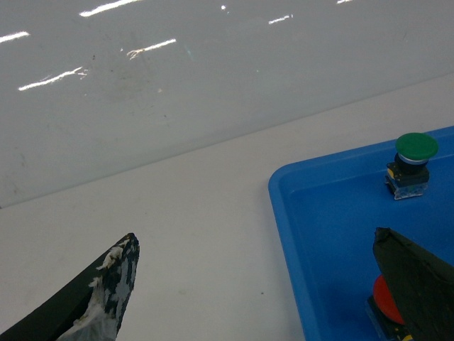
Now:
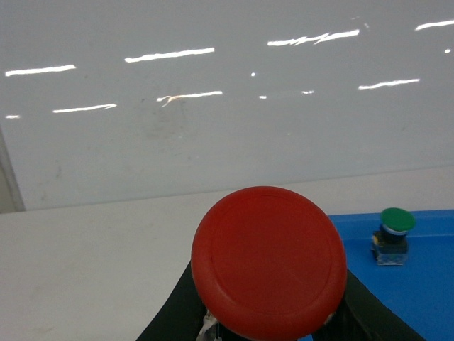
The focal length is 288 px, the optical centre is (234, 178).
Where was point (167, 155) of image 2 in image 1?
[140, 118]
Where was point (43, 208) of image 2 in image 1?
[19, 201]
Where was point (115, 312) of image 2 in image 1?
hidden
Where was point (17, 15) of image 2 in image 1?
out of view
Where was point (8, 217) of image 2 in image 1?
out of view
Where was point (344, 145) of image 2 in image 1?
[338, 69]
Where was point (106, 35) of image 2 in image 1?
out of view
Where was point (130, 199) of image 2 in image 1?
[112, 174]
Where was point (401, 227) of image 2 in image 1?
[421, 155]
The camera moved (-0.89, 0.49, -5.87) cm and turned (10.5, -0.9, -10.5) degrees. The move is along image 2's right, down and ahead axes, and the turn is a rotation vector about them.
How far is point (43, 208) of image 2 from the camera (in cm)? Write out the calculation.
In image 1: (19, 201)
Lens distortion: small
With the camera's turn undone = (19, 201) rotated by (-10.5, 0.9, 10.5) degrees = (17, 214)
Shift in x = 17 − 43 = -26 px
Pixels from centre = 17 − 234 = -217 px
Depth = (focal length × move right − pixels from centre × move ahead) ÷ shift = (288 × (-0.89) − (-217) × (-5.87)) ÷ (-26) = (-256.32 − 1273.79) ÷ (-26) = -1530.11 ÷ (-26) = 58.9 cm
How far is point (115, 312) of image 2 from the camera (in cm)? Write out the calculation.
In image 1: hidden, so can't triangulate
Depth by eye ≈ 37.2 cm
